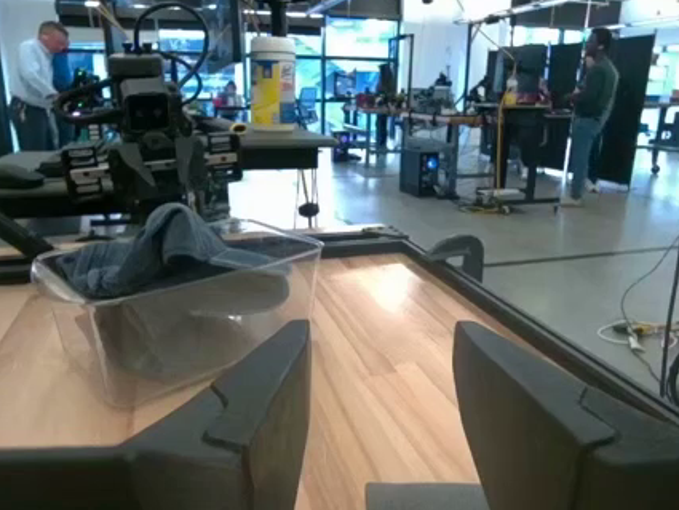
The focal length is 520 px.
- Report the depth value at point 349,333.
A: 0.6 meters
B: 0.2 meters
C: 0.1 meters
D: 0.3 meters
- A
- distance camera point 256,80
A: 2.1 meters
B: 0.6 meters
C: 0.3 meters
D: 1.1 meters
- D
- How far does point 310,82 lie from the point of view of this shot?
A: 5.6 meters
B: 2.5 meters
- A
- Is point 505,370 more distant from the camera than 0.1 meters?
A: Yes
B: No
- B
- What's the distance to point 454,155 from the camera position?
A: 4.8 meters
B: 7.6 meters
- A
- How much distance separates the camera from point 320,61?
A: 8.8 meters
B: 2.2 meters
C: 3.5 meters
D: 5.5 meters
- D
